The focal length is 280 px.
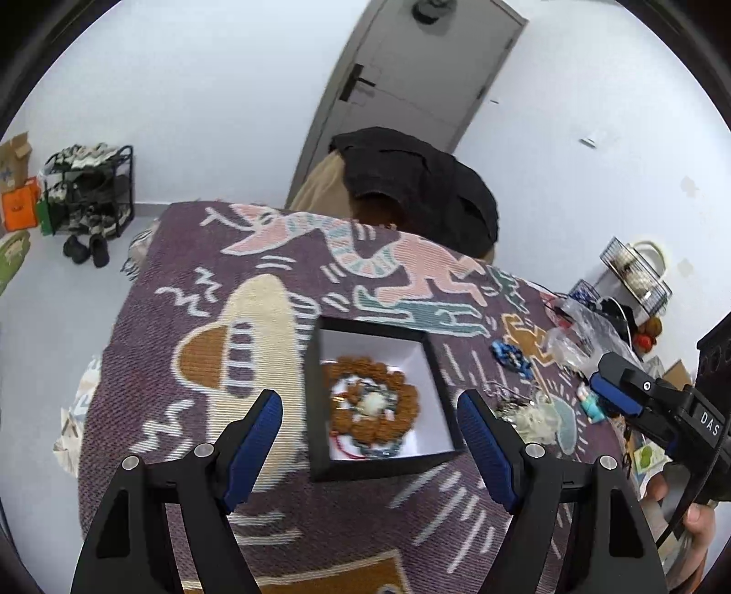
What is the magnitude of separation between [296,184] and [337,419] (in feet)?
5.276

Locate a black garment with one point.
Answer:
(421, 183)

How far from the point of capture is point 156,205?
1.267m

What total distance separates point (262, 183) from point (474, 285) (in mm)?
1436

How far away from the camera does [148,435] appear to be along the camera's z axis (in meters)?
0.144

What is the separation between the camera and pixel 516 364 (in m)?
0.356

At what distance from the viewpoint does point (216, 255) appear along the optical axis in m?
0.294

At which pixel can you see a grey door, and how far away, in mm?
(411, 87), 1163 mm

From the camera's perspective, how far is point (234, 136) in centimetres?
115.3

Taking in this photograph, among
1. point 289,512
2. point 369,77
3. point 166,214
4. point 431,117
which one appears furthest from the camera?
point 431,117

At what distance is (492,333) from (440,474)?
0.263 m

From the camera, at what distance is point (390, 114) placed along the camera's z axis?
127.9 centimetres

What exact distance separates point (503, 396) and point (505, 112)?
159.3cm

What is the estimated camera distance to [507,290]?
549 mm

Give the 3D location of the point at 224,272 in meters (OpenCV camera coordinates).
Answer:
(-0.161, -0.051, 0.284)

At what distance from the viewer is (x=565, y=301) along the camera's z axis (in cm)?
48.8

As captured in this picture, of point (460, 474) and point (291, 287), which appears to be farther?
point (291, 287)

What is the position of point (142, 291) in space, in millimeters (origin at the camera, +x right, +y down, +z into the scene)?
(-224, -27, 213)

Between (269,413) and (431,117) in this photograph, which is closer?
(269,413)
